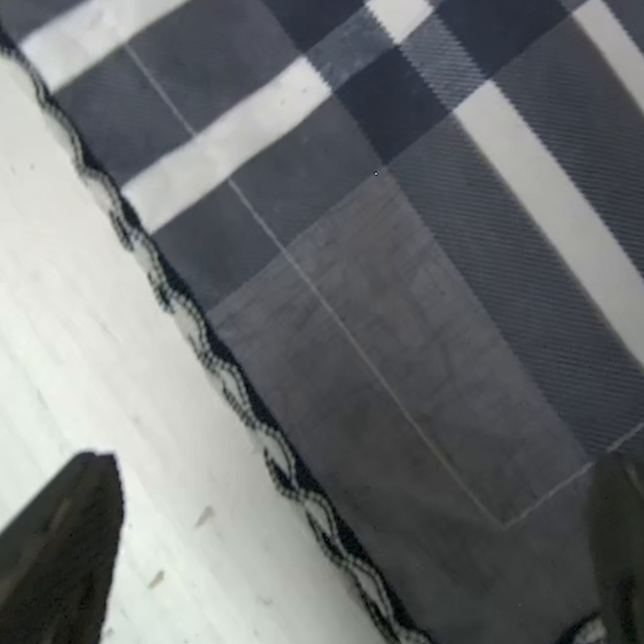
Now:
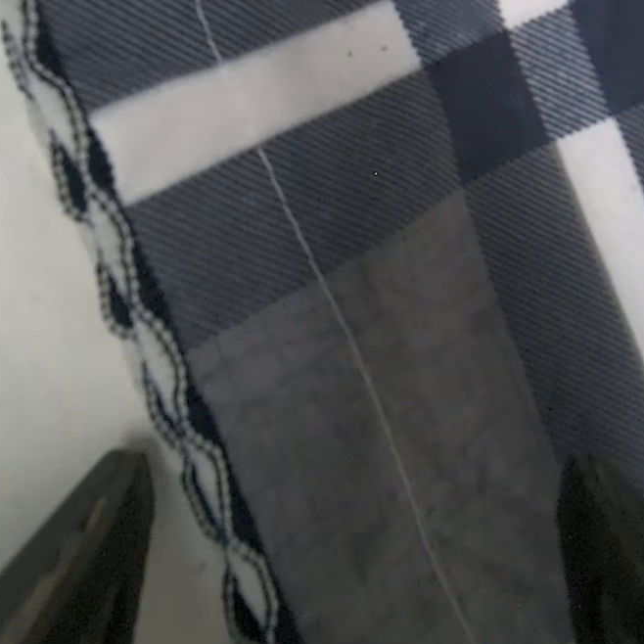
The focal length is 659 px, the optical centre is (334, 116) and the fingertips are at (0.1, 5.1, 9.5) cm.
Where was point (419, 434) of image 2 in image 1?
[382, 340]
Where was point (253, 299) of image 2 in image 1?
[243, 273]
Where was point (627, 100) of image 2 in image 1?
[498, 63]
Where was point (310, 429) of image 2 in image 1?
[296, 346]
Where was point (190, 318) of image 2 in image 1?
[203, 292]
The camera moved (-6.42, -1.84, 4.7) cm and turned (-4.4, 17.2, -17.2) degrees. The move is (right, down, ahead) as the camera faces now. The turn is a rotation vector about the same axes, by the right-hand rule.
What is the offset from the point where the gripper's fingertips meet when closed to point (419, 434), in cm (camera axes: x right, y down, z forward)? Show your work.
Same point in image 1: (382, 340)
Lens distortion: small
Corrected for the turn = (382, 340) rotated by (4.4, -17.2, 17.2) degrees = (123, 267)
Parallax in x = 123 - 419 = -296 px
Pixels from centre = 123 - 334 = -211 px
Depth = (focal length × move right - pixels from centre × move ahead) / parallax = (659 × (-6.42) - (-211) × 4.7) / (-296) = (-4230.78 - (-991.7)) / (-296) = -3239.08 / (-296) = 10.9 cm
Right of the camera ≈ 1.4 cm
Down from the camera ≈ 4.9 cm
Offset = (right, down, depth) - fingertips = (1.4, 4.9, 10.9) - (0.1, 5.1, 9.5) = (1.3, -0.2, 1.4) cm
Between the fingers? maybe
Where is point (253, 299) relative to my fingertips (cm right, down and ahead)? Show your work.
Same point in image 1: (243, 273)
Lens distortion: small
Corrected for the turn = (243, 273) rotated by (4.4, -17.2, 17.2) degrees = (-9, 166)
Parallax in x = -9 - 253 = -262 px
Pixels from centre = -9 - 334 = -343 px
Depth = (focal length × move right - pixels from centre × move ahead) / parallax = (659 × (-6.42) - (-343) × 4.7) / (-262) = (-4230.78 - (-1612.1)) / (-262) = -2618.68 / (-262) = 10.0 cm
Right of the camera ≈ -1.2 cm
Down from the camera ≈ 2.6 cm
Offset = (right, down, depth) - fingertips = (-1.2, 2.6, 10.0) - (0.1, 5.1, 9.5) = (-1.3, -2.5, 0.5) cm
Between the fingers? no
